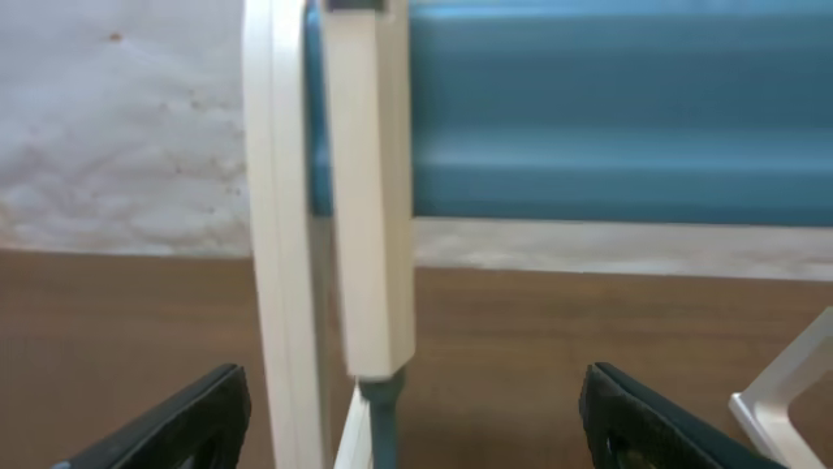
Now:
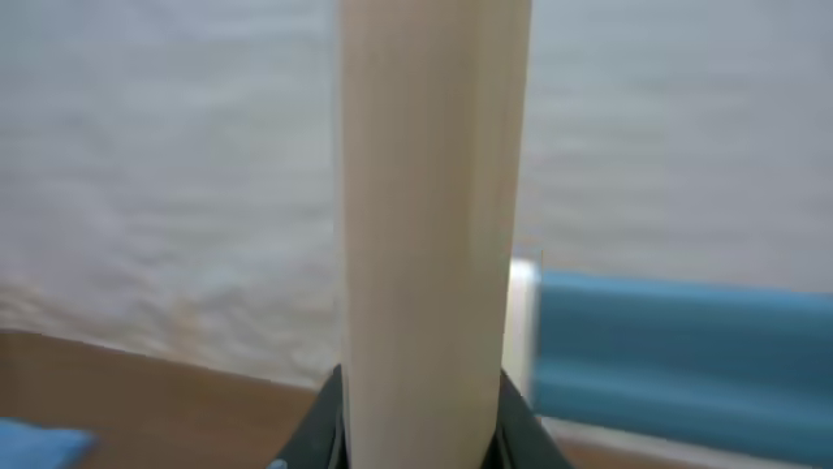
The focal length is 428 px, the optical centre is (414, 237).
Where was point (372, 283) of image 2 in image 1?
moved
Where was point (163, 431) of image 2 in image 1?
out of view
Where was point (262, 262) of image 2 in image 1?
[61, 109]
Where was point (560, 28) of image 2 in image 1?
out of view
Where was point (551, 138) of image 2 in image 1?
out of view
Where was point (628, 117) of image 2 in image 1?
out of view
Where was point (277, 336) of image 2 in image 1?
[109, 202]
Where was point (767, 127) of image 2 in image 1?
out of view
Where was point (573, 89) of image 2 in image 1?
out of view
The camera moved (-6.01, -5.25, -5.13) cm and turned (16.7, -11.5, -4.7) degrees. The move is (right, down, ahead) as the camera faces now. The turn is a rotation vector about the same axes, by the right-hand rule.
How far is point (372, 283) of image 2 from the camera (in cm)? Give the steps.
Match in image 1: it moved, so can't triangulate
Depth ≈ 5.5 cm
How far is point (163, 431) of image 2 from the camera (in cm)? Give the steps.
Match in image 1: out of view, so can't triangulate
Depth ≈ 50.9 cm
